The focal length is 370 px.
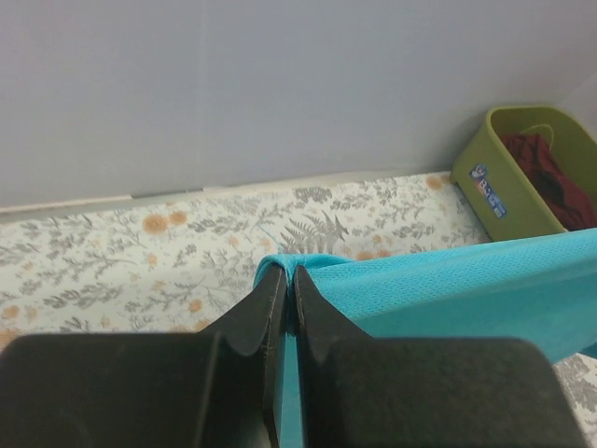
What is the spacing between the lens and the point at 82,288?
54.6 centimetres

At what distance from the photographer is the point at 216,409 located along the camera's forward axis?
0.114 ft

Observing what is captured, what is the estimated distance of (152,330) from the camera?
540mm

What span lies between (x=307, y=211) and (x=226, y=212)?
0.517 feet

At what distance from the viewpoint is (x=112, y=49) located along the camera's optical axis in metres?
0.423

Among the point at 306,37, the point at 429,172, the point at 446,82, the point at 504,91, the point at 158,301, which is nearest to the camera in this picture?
the point at 306,37

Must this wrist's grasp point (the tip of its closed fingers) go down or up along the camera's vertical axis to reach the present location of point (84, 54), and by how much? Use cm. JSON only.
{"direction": "up", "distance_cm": 21.7}

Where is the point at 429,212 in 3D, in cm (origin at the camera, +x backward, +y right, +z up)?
(-79.4, 30.1, 3.3)

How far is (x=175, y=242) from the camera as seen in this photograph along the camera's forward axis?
621 mm

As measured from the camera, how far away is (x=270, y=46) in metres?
0.485

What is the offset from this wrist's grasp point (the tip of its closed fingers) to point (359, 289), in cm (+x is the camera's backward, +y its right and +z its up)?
(0.0, 2.9, -0.8)

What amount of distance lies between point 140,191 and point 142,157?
0.301ft

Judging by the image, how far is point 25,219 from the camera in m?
0.579

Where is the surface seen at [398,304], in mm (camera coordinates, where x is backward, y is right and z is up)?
(-153, 45, -32)

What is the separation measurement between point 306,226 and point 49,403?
0.672 metres

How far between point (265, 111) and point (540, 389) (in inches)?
23.26

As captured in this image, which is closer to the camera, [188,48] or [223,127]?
[188,48]

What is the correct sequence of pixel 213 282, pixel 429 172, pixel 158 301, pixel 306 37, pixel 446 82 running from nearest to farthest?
pixel 306 37
pixel 158 301
pixel 213 282
pixel 446 82
pixel 429 172

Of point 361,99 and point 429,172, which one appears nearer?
point 361,99

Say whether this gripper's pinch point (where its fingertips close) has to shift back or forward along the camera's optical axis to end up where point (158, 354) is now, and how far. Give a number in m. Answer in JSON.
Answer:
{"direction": "back", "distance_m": 0.117}

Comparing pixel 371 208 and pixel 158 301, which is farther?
pixel 371 208

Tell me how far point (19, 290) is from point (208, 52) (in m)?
0.431

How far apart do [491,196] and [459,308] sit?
0.660 meters

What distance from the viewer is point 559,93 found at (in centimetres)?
80.2

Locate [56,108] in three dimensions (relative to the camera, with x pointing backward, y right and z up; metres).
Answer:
(-0.466, -0.302, 0.153)

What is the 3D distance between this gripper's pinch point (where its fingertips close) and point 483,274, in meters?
0.090

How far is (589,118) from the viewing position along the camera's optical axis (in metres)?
0.795
